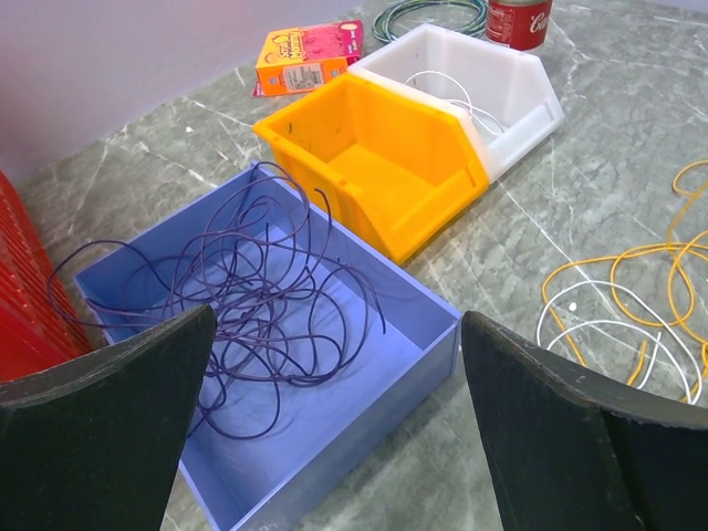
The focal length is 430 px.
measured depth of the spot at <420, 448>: 27.8 cm.
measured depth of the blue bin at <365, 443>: 26.1 cm.
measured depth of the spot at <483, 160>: 37.5 cm.
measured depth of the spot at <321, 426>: 29.2 cm.
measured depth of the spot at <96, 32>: 51.4 cm.
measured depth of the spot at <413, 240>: 34.5 cm.
